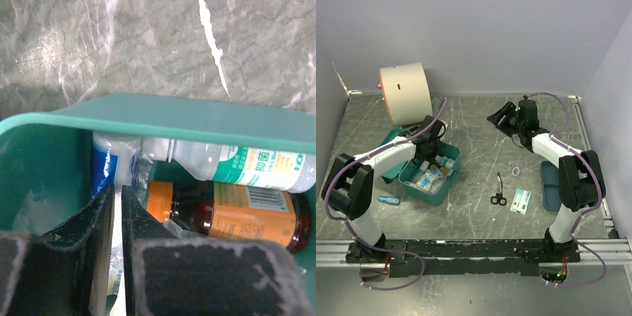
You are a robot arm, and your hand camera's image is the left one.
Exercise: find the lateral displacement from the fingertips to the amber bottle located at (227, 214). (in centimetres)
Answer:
Just about 5.9 cm to the right.
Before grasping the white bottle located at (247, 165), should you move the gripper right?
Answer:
yes
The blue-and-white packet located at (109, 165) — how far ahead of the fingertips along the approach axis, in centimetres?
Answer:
0.6 cm from the fingertips.
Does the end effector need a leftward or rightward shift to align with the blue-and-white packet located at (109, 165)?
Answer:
Looks like left.
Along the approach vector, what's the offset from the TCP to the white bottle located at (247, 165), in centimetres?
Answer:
Approximately 0.8 cm.
